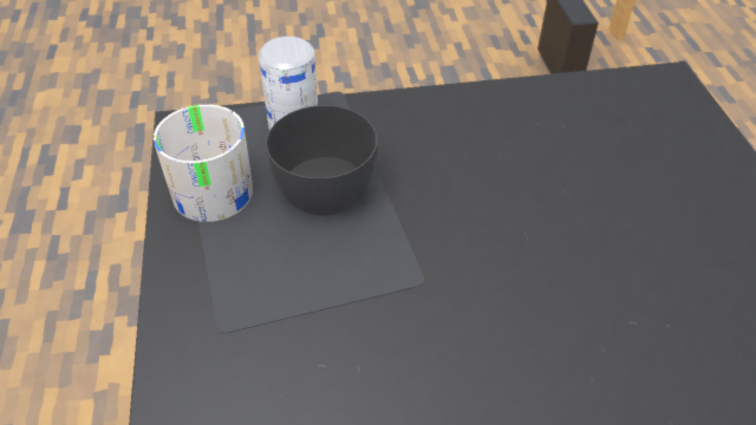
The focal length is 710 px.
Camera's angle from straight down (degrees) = 43 deg
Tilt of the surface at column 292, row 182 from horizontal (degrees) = 87 deg
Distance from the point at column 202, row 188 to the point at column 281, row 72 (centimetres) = 17 cm
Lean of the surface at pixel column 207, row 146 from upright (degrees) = 1 deg
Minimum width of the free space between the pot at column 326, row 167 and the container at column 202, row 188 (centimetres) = 2 cm
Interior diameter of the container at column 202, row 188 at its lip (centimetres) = 9 cm
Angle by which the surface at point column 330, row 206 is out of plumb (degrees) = 17 deg
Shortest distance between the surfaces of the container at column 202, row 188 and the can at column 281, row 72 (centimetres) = 7 cm
